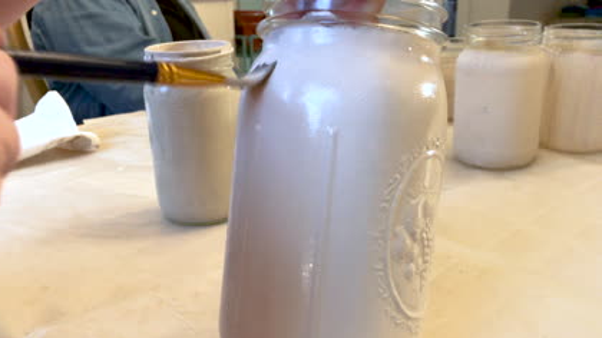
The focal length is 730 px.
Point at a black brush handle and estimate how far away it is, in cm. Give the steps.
Location: (83, 68)
Endpoints: (10, 56), (158, 72)
Size in pixels = √((158 − 10)² + (72 − 56)²) = 149 px
Physical size ≈ 5.4 cm
Distance from the camera = focal length × physical size ÷ size in pixels = 730 × 5.4 ÷ 149 = 26.5 cm
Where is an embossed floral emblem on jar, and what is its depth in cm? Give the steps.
Location: (409, 235)
Endpoints: (397, 324), (420, 149)
Size in pixels = √((420 − 397)² + (324 − 149)²) = 177 px
Physical size ≈ 7.9 cm
Distance from the camera = focal length × physical size ÷ size in pixels = 730 × 7.9 ÷ 177 = 32.6 cm
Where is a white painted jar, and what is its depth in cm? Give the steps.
Location: (192, 133)
Endpoints: (192, 40), (194, 224)
Size in pixels = √((194 − 192)² + (224 − 40)²) = 184 px
Physical size ≈ 12.2 cm
Distance from the camera = focal length × physical size ÷ size in pixels = 730 × 12.2 ÷ 184 = 48.4 cm
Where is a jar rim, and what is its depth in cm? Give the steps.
Location: (353, 22)
Endpoints: (263, 20), (445, 33)
Size in pixels = √((445 − 263)² + (33 − 20)²) = 182 px
Physical size ≈ 7.9 cm
Distance from the camera = focal length × physical size ÷ size in pixels = 730 × 7.9 ÷ 182 = 31.7 cm
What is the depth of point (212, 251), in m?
0.471
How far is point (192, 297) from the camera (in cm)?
41.9
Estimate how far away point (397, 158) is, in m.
0.311
